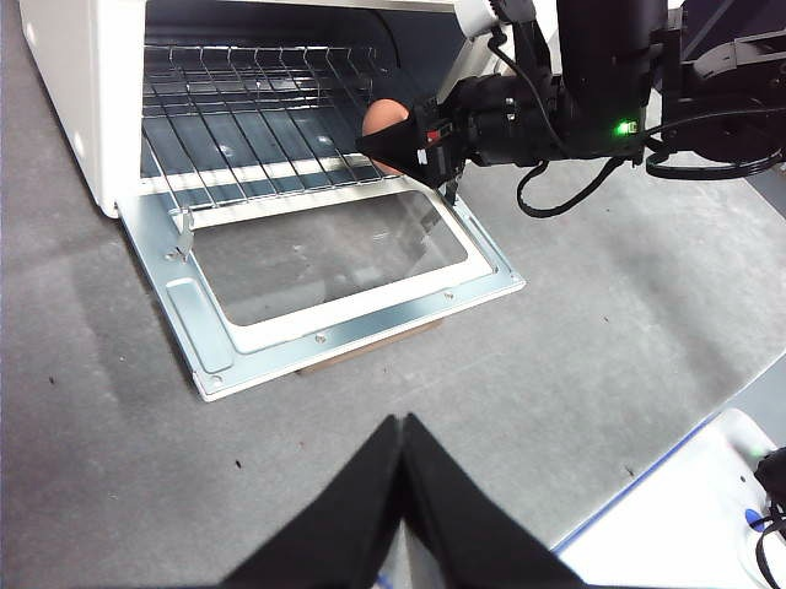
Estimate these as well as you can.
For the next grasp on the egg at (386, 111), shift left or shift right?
left

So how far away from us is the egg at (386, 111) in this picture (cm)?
about 46.5 cm

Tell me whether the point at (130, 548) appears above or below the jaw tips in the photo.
below

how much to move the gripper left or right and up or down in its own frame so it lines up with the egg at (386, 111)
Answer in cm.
1.5 cm to the left / 5.2 cm up

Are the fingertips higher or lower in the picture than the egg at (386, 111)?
lower

